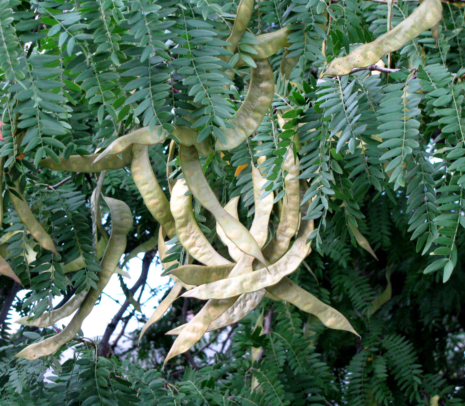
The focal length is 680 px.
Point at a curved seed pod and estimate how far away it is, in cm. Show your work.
Pixel: (93, 294)
Endpoints: (36, 358), (130, 210)
Apparent size = sqrt((130 - 36)^2 + (358 - 210)^2) = 175 px
Physical size ≈ 21.1 cm
Distance = focal length * physical size / apparent size = 680 * 21.1 / 175 = 82.0 cm
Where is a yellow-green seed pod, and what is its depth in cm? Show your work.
Pixel: (151, 188)
Endpoints: (133, 146), (171, 237)
Apparent size = sqrt((171 - 133)^2 + (237 - 146)^2) = 99 px
Physical size ≈ 10.8 cm
Distance = focal length * physical size / apparent size = 680 * 10.8 / 99 = 74.2 cm
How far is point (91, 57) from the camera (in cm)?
69.2
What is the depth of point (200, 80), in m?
0.688
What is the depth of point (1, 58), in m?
0.654
